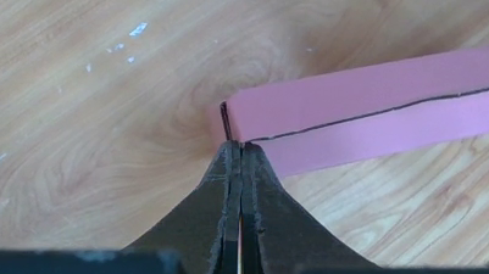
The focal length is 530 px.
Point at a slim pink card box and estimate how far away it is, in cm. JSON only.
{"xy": [334, 118], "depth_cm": 14.4}
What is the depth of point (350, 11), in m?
0.251
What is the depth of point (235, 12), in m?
0.240
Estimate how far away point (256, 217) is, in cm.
9.3
